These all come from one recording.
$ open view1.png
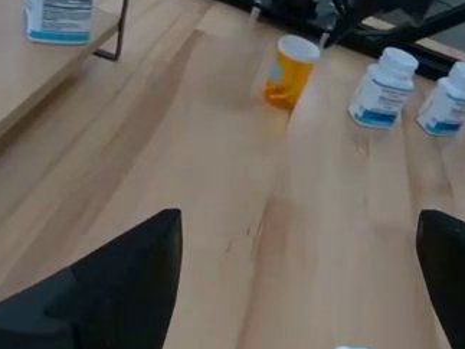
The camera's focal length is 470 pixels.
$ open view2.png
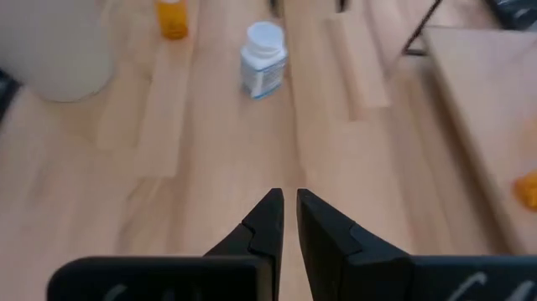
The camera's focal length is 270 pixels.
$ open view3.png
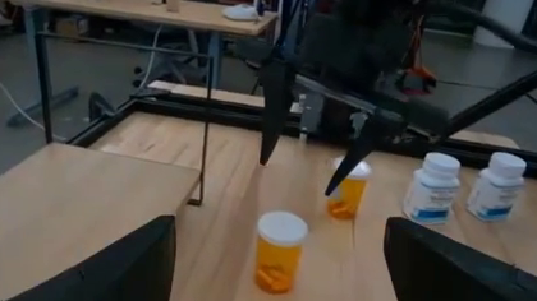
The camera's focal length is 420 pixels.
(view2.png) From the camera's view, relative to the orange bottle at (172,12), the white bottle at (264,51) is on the right.
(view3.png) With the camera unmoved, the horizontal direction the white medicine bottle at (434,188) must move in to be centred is left.
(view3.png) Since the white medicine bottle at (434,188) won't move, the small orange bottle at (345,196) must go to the right in the image to meet it.
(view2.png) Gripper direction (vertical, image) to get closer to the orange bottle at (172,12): up.
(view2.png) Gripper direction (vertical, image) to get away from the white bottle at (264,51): down.
